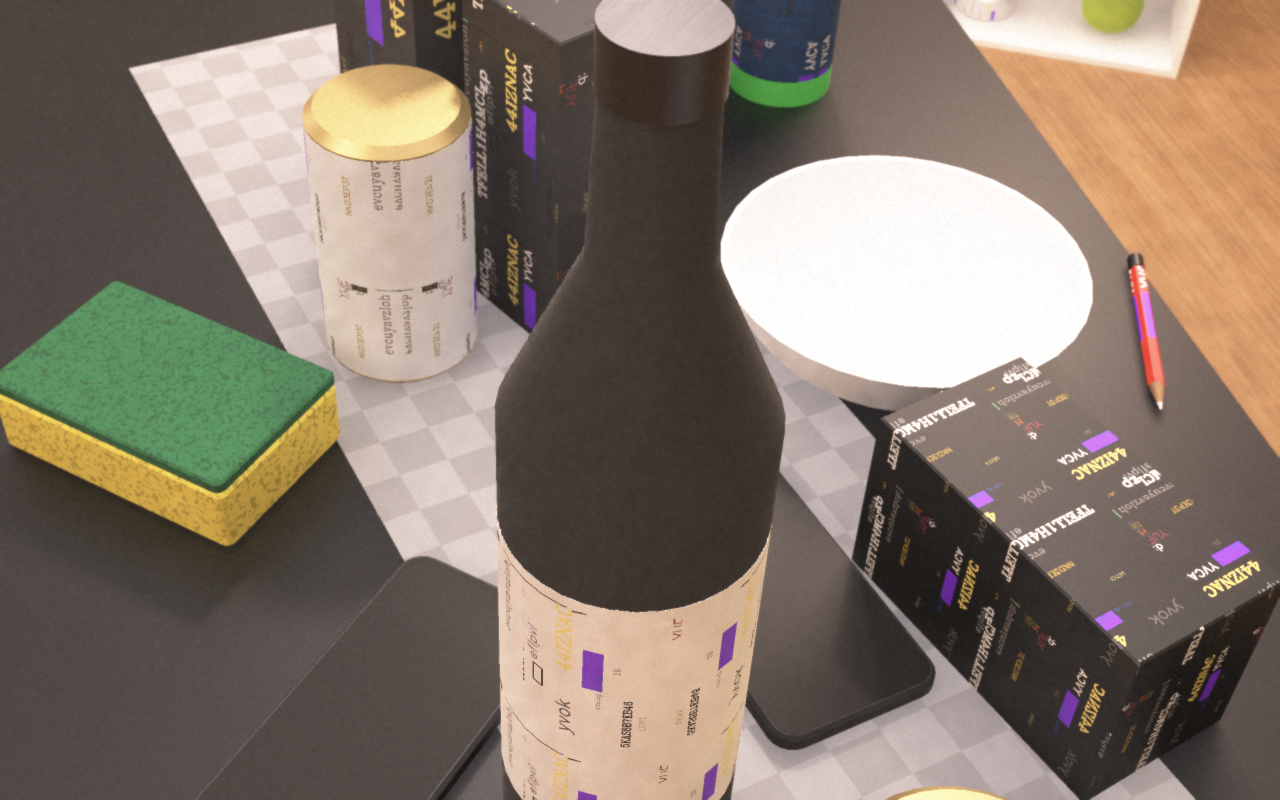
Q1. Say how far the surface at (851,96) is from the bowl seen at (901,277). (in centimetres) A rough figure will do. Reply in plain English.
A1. Straight line: 16cm.

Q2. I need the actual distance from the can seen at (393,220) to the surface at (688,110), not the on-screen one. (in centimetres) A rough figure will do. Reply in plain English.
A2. Around 31cm.

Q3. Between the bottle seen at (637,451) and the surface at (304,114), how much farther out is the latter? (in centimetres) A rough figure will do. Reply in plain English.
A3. By about 25cm.

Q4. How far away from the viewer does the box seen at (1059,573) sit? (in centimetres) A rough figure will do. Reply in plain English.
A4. The depth is 54cm.

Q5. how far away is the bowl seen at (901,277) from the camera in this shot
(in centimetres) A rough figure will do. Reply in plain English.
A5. 76cm from the camera.

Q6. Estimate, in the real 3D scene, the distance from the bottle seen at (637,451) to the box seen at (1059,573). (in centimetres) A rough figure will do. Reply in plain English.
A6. That's roughly 20cm.

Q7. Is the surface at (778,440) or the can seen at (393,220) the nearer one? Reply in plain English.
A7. the surface at (778,440)

